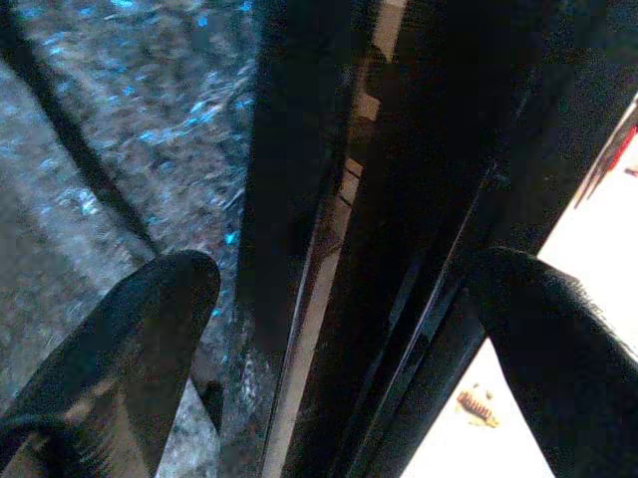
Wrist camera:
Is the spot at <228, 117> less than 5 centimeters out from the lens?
No

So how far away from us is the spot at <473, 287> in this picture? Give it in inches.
Along the camera's viewing axis, the spot at <473, 287> is 3.9 inches out.

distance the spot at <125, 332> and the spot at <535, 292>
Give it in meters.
The estimated distance from the spot at <535, 292> to the spot at <125, 332> is 0.073 meters.

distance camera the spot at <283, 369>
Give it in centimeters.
Relative to the camera, the spot at <283, 369> sits at a depth of 13.3 centimeters.

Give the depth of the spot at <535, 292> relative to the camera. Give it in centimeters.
In this image, the depth of the spot at <535, 292> is roughly 7.6 centimeters.

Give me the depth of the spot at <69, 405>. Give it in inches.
Along the camera's viewing axis, the spot at <69, 405> is 2.1 inches out.

